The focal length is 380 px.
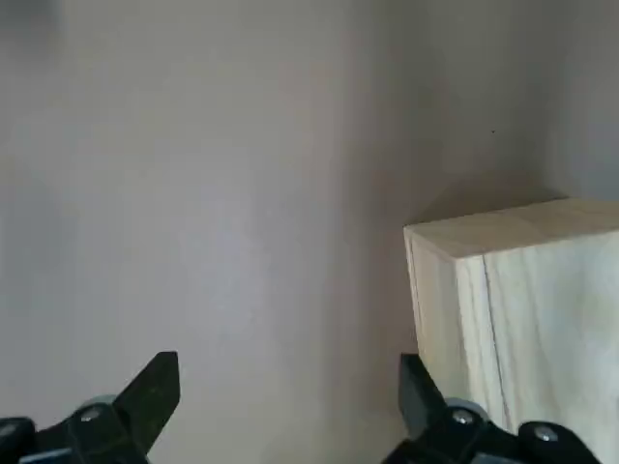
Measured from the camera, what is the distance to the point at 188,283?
1.909ft

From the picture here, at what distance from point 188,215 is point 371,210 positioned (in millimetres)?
276

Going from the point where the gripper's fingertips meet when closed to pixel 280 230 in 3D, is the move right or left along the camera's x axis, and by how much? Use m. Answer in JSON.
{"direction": "left", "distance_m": 0.039}

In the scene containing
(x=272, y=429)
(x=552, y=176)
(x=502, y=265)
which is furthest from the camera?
(x=272, y=429)

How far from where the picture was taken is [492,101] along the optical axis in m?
0.535

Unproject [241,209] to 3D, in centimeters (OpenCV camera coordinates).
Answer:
(-10.4, -4.2, 56.2)

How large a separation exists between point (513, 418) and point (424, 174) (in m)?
0.330

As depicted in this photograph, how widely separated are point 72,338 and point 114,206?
0.756 feet

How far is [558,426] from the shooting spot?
0.092 meters

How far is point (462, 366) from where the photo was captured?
0.386 m

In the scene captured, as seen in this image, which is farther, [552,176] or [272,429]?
[272,429]

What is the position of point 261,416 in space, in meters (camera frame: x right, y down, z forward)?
(-0.082, 0.297, 0.619)

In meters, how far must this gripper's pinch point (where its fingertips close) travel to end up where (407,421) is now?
0.052

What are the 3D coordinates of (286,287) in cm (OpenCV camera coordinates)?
(-3.8, 7.8, 58.3)

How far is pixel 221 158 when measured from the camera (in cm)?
54.9

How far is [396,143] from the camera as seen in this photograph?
1.790 feet

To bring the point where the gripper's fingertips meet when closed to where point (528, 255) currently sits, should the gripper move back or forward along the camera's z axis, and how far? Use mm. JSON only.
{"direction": "forward", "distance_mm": 202}

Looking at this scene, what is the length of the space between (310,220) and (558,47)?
42.6cm

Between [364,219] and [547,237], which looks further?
[364,219]

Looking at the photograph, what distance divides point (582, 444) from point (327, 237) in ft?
1.601

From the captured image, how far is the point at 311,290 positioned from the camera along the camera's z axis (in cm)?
58.3

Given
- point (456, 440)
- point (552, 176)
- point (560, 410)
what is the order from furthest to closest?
1. point (552, 176)
2. point (560, 410)
3. point (456, 440)

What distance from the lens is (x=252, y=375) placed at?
1.993 ft

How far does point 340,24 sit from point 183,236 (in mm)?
380

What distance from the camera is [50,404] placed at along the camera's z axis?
616 millimetres

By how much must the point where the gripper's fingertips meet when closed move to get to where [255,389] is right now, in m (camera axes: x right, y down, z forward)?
(-0.082, 0.198, 0.456)

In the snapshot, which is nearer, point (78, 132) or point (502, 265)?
point (502, 265)
